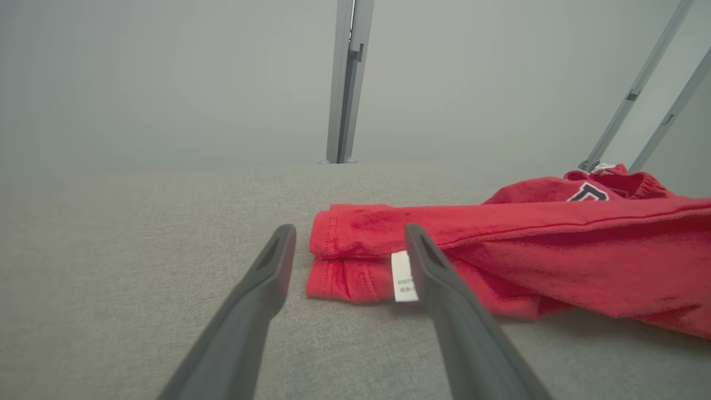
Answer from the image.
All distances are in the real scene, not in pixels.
Question: what is distance between the spot at (571, 59) and the spot at (569, 208)
Answer: 83 cm

Question: Tell me how far it is between the spot at (355, 158) and the spot at (133, 167).
Answer: 48 cm

Question: Estimate the distance from the camera to the spot at (408, 171).
Answer: 38 cm

Question: From where the camera is, is the spot at (571, 59) the more distant one compared to the spot at (133, 167)?
Answer: yes

Question: I'd like the distance from the camera to the spot at (462, 295).
Answer: 7 cm

Question: For this photo, is the spot at (355, 158) or the spot at (569, 208) closer to the camera?
Answer: the spot at (569, 208)

Question: The spot at (308, 76) — depth?
Answer: 55 cm

